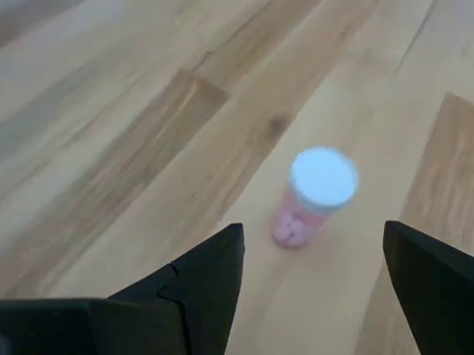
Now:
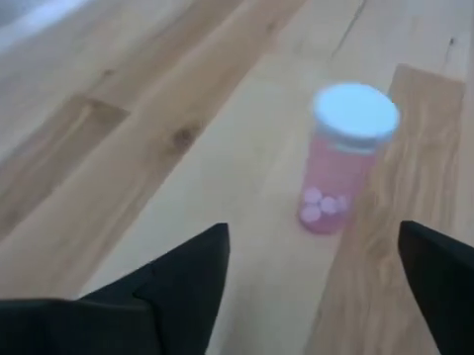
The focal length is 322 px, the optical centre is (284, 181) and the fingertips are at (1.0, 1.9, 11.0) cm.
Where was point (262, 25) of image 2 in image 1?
[336, 30]
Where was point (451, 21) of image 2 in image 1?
out of view
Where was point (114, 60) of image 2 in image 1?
[210, 43]
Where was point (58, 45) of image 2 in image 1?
[161, 17]
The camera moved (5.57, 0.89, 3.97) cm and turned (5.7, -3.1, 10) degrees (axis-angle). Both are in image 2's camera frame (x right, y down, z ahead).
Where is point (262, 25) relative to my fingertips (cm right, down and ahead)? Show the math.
Match in image 1: (336, 30)
Lens distortion: small
With the camera's turn undone = (336, 30) rotated by (-5.7, 3.1, -10) degrees = (328, 58)
Disparity in x = 328 - 262 = 66 px
Pixels from centre = 328 - 284 = 44 px
Depth = (focal length * move right - pixels from centre * move ahead) / disparity = (322 * 5.57 - 44 * 3.97) / 66 = (1793.54 - 174.68) / 66 = 1618.86 / 66 = 24.5 cm
Right of the camera = (x - centre x) * depth / focal length = (262 - 284) * 24.5 / 322 = -1.7 cm
Down from the camera = (y - centre y) * depth / focal length = (25 - 181) * 24.5 / 322 = -11.9 cm
Offset = (right, down, depth) - fingertips = (-1.7, -11.9, 24.5) - (1.0, 1.9, 11.0) = (-2.7, -13.8, 13.5) cm
Between the fingers? no
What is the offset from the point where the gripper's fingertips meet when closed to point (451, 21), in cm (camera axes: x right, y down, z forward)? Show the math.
Match in image 1: out of view, so can't triangulate
Depth ≈ 26.2 cm
Right of the camera ≈ 13.8 cm
Down from the camera ≈ -13.2 cm
Offset = (right, down, depth) - fingertips = (13.8, -13.2, 26.2) - (1.0, 1.9, 11.0) = (12.8, -15.1, 15.2) cm
Between the fingers? no
